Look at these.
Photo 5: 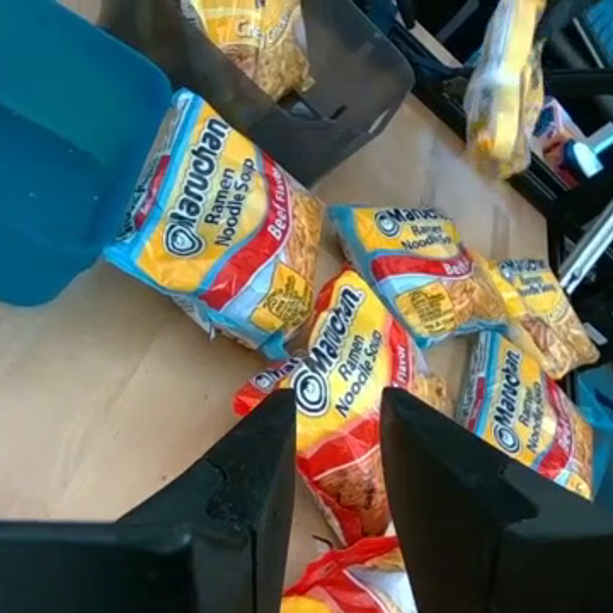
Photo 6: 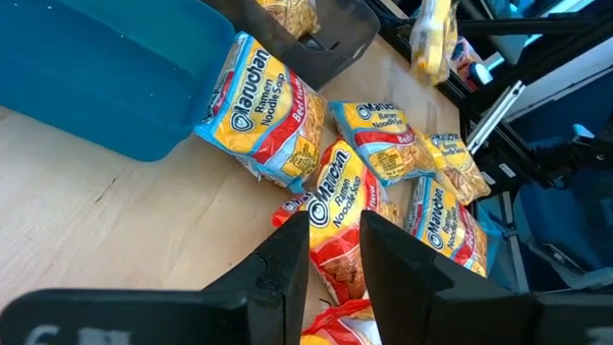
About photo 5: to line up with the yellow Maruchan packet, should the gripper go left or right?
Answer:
right
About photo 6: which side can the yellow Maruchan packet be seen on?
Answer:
right
